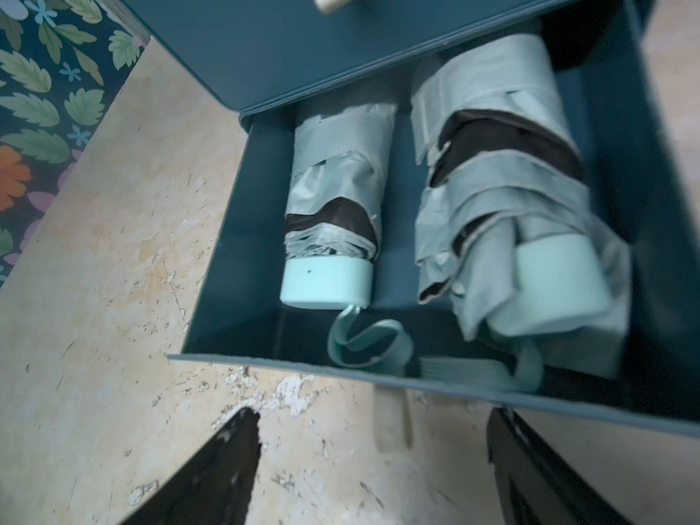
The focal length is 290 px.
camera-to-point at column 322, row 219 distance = 15 cm
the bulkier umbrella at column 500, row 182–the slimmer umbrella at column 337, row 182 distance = 9 cm
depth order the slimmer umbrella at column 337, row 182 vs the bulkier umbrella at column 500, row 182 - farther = the slimmer umbrella
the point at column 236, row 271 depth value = 16 cm
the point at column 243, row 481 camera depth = 9 cm
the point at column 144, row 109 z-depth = 48 cm
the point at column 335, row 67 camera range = 13 cm
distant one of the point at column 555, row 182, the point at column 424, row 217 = the point at column 424, row 217
